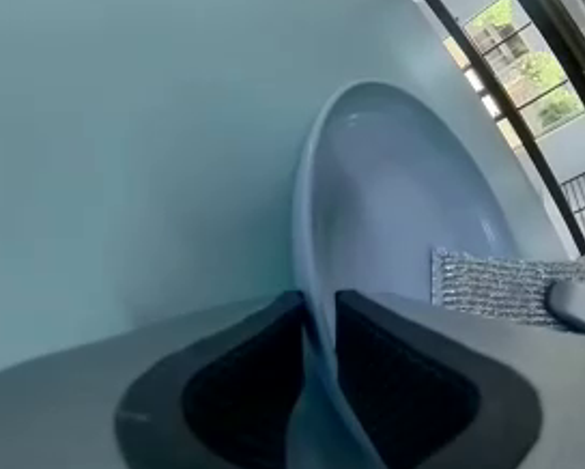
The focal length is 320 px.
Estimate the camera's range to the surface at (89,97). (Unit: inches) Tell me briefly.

Roughly 4.3 inches.

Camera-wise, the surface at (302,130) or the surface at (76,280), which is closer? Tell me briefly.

The surface at (76,280) is in front.

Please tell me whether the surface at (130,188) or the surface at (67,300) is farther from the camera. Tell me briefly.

That's the surface at (130,188).

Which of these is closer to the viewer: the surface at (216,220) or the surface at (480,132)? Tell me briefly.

Closer: the surface at (216,220)

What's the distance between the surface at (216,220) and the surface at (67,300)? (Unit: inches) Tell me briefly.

It's about 2.4 inches.

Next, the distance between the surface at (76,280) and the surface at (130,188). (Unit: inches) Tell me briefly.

My estimate is 1.5 inches.

